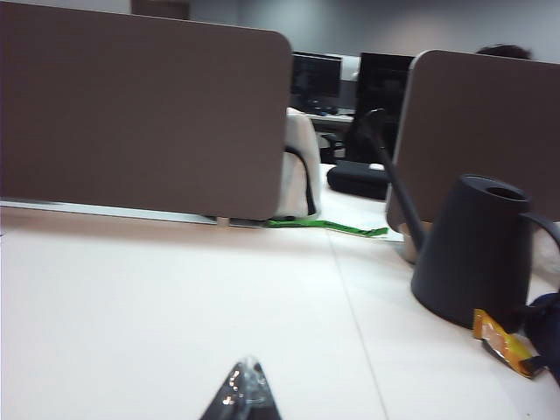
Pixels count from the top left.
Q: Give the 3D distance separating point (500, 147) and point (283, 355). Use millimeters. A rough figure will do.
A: The distance is about 521 mm.
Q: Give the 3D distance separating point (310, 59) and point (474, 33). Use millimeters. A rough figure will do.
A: The distance is about 1846 mm.
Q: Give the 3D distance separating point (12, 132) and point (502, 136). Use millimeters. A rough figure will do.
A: The distance is about 821 mm.
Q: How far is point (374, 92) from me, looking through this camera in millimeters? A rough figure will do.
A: Somewhere near 2886 mm.
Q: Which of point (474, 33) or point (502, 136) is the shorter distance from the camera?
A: Point (502, 136), by the look of it.
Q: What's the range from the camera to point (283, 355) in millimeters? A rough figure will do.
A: It's about 408 mm away.
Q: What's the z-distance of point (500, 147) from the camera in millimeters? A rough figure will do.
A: I'd estimate 678 mm.
